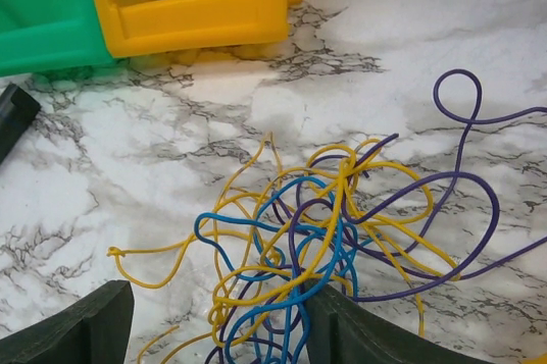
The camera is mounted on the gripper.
Is the adjoining yellow bin at (143, 23) on the gripper's right or left side?
=> left
how far forward along the tool axis is the adjoining yellow bin at (143, 23) relative to the finger tips
[cm]
=> 18.1 cm
